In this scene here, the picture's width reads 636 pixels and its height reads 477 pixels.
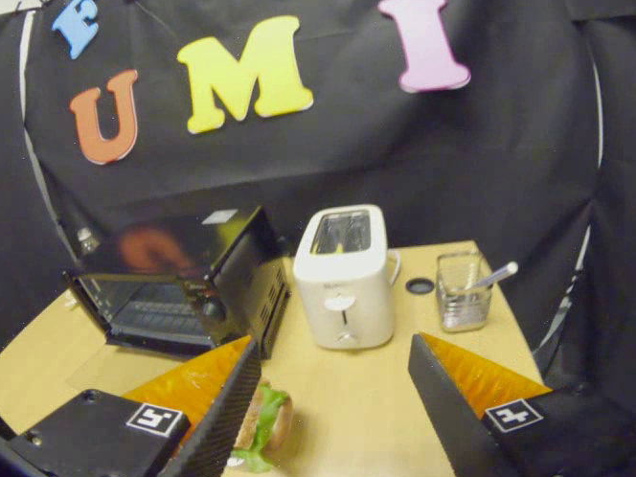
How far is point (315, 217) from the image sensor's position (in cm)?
56.6

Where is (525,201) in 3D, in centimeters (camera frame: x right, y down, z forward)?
(57.5, -10.7, 71.2)

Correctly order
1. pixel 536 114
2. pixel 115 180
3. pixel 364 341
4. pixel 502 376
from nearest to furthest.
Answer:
pixel 502 376 → pixel 364 341 → pixel 536 114 → pixel 115 180

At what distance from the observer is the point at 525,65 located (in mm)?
539

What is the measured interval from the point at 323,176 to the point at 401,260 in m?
0.32

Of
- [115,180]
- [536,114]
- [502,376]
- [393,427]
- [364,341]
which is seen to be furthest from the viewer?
[115,180]

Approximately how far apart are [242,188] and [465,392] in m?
0.83

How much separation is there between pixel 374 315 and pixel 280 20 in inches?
31.61

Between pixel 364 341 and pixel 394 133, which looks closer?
pixel 364 341

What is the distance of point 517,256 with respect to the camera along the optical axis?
78.8cm

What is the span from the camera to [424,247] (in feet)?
2.56

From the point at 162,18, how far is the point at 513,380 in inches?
43.49

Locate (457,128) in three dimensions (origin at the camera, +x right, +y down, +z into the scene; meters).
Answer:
(0.348, -0.305, 0.668)

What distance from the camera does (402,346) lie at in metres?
0.46

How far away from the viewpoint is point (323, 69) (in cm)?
66.0

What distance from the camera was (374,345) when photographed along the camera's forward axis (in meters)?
0.46

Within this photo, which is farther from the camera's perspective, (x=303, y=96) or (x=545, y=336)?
(x=545, y=336)

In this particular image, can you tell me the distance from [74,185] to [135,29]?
70.7 cm

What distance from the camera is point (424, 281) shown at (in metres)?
0.64

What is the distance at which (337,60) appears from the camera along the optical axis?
25.31 inches

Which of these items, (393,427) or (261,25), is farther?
(261,25)

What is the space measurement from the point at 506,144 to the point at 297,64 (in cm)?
58.7

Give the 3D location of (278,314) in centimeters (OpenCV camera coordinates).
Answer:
(-7.4, 16.2, 55.9)
